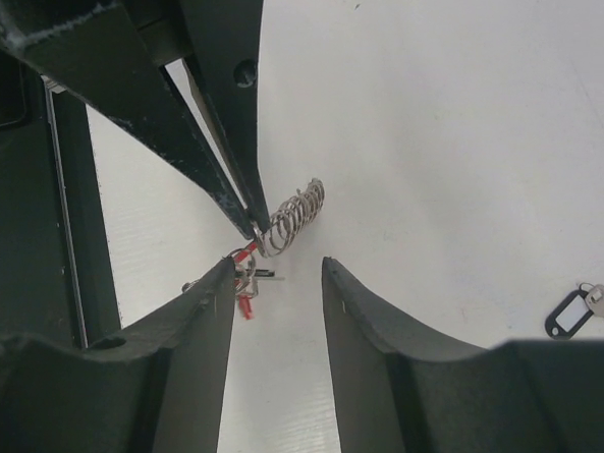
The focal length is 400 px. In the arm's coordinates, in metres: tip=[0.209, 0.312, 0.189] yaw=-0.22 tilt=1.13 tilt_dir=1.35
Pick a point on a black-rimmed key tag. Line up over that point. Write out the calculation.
Black-rimmed key tag: pixel (570, 315)
Going straight down, the gripper lands at: (281, 299)
Gap right in the image ~ 0.229 m
Gap up in the image ~ -0.014 m
Image right, in the arm's axes = (cos(yaw), sin(yaw)) = (cos(-0.22), sin(-0.22)) = (0.976, -0.218)
Image up, in the arm's axes = (-sin(yaw), cos(yaw)) = (0.218, 0.976)
Move = gap right * image right + gap up * image up = 0.229 * (0.976, -0.218) + (-0.014) * (0.218, 0.976) = (0.220, -0.064) m
Target = tip + move = (0.209, 0.312) + (0.220, -0.064) = (0.429, 0.248) m
Length of the move = sqrt(0.220**2 + (-0.064)**2) = 0.229 m
Lined up to begin with (within 0.02 m)? 0.229 >= 0.02, so no
